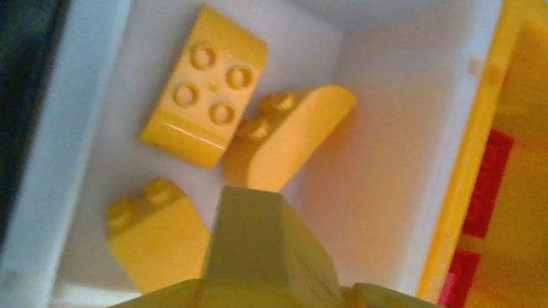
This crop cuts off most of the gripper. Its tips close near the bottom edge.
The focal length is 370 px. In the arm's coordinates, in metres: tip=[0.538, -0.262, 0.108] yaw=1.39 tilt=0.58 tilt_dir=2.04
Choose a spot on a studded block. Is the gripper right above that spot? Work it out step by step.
Studded block: pixel (205, 86)
Where the gripper would land: (280, 301)
Gap right in the image ≈ 0.001 m
Gap up in the image ≈ 0.058 m
Image right, in the arm's axes = (cos(yaw), sin(yaw)) = (cos(1.39), sin(1.39)) = (0.180, 0.984)
Image up, in the arm's axes = (-sin(yaw), cos(yaw)) = (-0.984, 0.180)
Move = gap right * image right + gap up * image up = 0.001 * (0.180, 0.984) + 0.058 * (-0.984, 0.180) = (-0.057, 0.011) m
New position = tip + move = (0.538, -0.262) + (-0.057, 0.011) = (0.481, -0.251) m
Length of the move = sqrt((-0.057)^2 + 0.011^2) = 0.058 m
Lined up (within 0.02 m)? 0.058 >= 0.02, so no
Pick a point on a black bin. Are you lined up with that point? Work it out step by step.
Black bin: pixel (15, 81)
Where the gripper would land: (280, 301)
Gap right in the image ≈ -0.053 m
Gap up in the image ≈ 0.052 m
Image right, in the arm's axes = (cos(yaw), sin(yaw)) = (cos(1.39), sin(1.39)) = (0.180, 0.984)
Image up, in the arm's axes = (-sin(yaw), cos(yaw)) = (-0.984, 0.180)
Move = gap right * image right + gap up * image up = -0.053 * (0.180, 0.984) + 0.052 * (-0.984, 0.180) = (-0.061, -0.043) m
New position = tip + move = (0.538, -0.262) + (-0.061, -0.043) = (0.477, -0.305) m
Length of the move = sqrt((-0.061)^2 + (-0.043)^2) = 0.075 m
Lined up (within 0.02 m)? 0.075 >= 0.02, so no
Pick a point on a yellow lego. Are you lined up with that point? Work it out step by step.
Yellow lego: pixel (262, 252)
Where the gripper would land: (280, 301)
Gap right in the image ≈ -0.007 m
Gap up in the image ≈ 0.015 m
Image right, in the arm's axes = (cos(yaw), sin(yaw)) = (cos(1.39), sin(1.39)) = (0.180, 0.984)
Image up, in the arm's axes = (-sin(yaw), cos(yaw)) = (-0.984, 0.180)
Move = gap right * image right + gap up * image up = -0.007 * (0.180, 0.984) + 0.015 * (-0.984, 0.180) = (-0.016, -0.004) m
New position = tip + move = (0.538, -0.262) + (-0.016, -0.004) = (0.522, -0.266) m
Length of the move = sqrt((-0.016)^2 + (-0.004)^2) = 0.016 m
Lined up (within 0.02 m)? 0.016 < 0.02, so yes
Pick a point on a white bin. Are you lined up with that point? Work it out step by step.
White bin: pixel (390, 63)
Where the gripper would land: (280, 301)
Gap right in the image ≈ 0.070 m
Gap up in the image ≈ 0.068 m
Image right, in the arm's axes = (cos(yaw), sin(yaw)) = (cos(1.39), sin(1.39)) = (0.180, 0.984)
Image up, in the arm's axes = (-sin(yaw), cos(yaw)) = (-0.984, 0.180)
Move = gap right * image right + gap up * image up = 0.070 * (0.180, 0.984) + 0.068 * (-0.984, 0.180) = (-0.054, 0.081) m
New position = tip + move = (0.538, -0.262) + (-0.054, 0.081) = (0.484, -0.181) m
Length of the move = sqrt((-0.054)^2 + 0.081^2) = 0.097 m
Lined up (within 0.02 m)? 0.097 >= 0.02, so no
